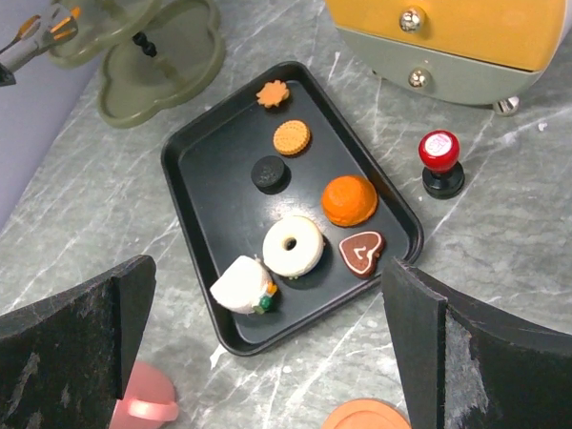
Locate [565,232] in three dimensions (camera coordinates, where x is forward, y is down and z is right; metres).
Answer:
(0.375, 0.016, 0.255)

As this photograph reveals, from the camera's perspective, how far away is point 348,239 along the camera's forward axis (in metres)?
0.443

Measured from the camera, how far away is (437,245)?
0.414m

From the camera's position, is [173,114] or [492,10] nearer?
[492,10]

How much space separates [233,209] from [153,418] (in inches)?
10.07

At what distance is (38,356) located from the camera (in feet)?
0.258

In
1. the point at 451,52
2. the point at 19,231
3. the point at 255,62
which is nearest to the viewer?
the point at 451,52

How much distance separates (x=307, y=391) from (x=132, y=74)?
60.8 centimetres

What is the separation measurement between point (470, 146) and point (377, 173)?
103 mm

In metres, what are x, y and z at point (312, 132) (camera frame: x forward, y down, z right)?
(0.532, -0.106, 0.033)

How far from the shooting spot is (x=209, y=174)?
1.872 ft

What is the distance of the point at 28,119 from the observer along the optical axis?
28.93 inches

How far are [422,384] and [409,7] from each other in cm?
35.0

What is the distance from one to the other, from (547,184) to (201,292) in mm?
374

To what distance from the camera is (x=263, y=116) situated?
1.890ft

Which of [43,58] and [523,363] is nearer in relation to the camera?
[523,363]

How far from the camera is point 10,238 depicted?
69.0 centimetres

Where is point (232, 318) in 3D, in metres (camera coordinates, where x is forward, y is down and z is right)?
(0.464, 0.117, -0.061)

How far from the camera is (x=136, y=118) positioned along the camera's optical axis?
0.670 m

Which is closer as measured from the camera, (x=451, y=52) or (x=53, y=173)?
(x=451, y=52)

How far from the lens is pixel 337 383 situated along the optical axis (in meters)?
0.397

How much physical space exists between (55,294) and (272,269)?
0.358 metres

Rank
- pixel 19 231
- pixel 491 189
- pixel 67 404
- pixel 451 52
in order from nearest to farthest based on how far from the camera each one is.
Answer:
1. pixel 67 404
2. pixel 451 52
3. pixel 491 189
4. pixel 19 231
